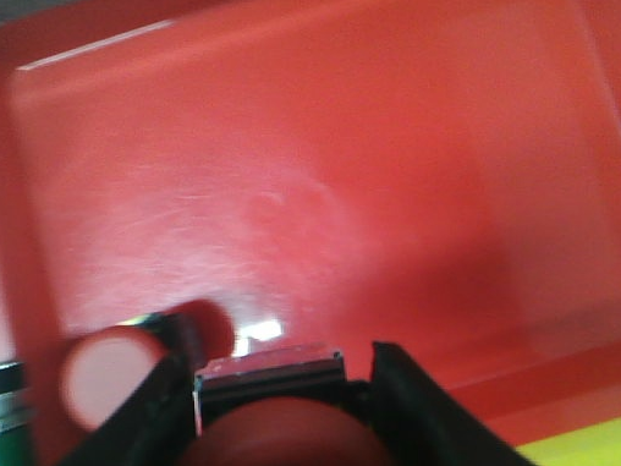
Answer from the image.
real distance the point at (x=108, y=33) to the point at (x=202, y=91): 2.2 inches
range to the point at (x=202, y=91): 12.0 inches
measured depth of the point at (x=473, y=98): 11.8 inches
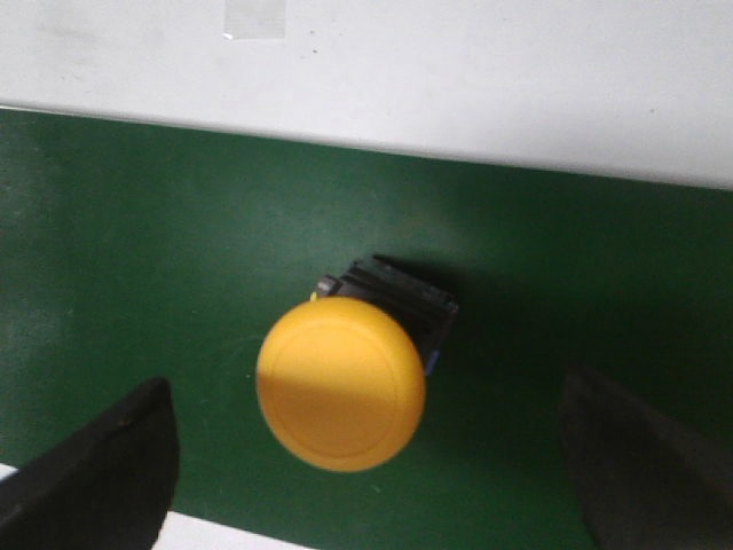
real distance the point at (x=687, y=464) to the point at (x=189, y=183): 7.1 inches
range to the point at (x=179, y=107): 10.9 inches
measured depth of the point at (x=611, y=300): 7.0 inches
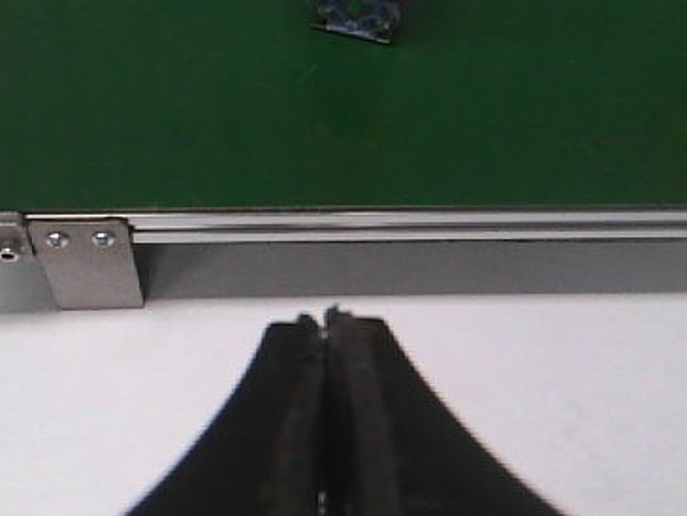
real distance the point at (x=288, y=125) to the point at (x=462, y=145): 2.5 inches
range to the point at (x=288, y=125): 13.2 inches
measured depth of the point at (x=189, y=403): 14.1 inches
